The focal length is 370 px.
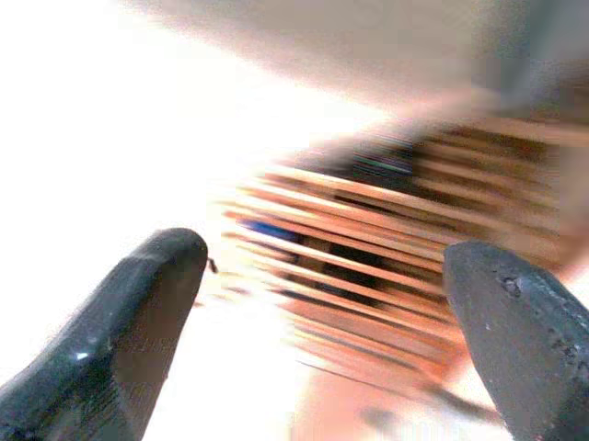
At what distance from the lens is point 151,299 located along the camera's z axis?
0.068 metres

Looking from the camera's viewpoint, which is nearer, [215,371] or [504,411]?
[504,411]

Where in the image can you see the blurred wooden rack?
(368,266)

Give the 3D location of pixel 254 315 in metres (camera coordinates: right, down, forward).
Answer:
(-0.096, 0.243, 0.901)

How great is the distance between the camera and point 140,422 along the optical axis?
0.074 meters

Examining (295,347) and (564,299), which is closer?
(564,299)

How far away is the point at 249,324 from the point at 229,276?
13.8cm

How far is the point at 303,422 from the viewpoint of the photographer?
31.01 inches

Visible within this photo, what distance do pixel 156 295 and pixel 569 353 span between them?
0.071 meters

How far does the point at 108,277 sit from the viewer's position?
2.87 inches

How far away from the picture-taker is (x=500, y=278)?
0.242 ft

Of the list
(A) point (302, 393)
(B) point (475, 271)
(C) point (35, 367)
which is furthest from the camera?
(A) point (302, 393)

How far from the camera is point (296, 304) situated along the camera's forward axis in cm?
84.1

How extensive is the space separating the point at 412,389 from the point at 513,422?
2.822ft

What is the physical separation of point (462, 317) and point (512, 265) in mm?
25

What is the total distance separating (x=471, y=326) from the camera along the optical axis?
8.9 cm

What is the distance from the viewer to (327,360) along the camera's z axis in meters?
0.844

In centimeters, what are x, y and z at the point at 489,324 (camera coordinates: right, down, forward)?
(4.3, 2.4, 8.1)
